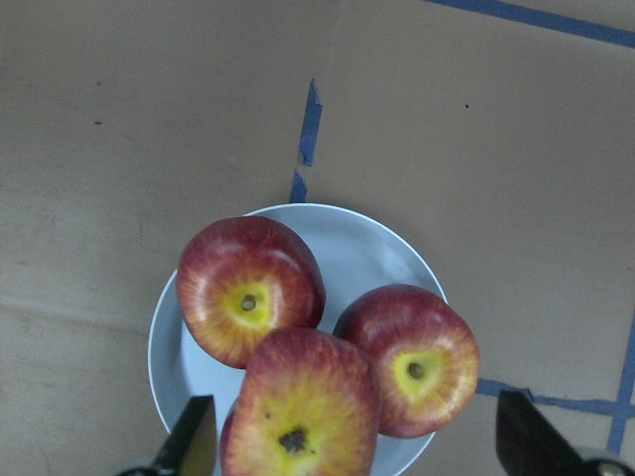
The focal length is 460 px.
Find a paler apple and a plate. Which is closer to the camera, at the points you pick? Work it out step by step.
Paler apple: pixel (303, 418), depth ≈ 16.3 cm
Plate: pixel (362, 255), depth ≈ 28.3 cm
Compare the depths: 16.3 < 28.3
Answer: paler apple
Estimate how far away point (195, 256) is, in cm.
22.0
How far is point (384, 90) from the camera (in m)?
0.283
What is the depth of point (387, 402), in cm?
22.1
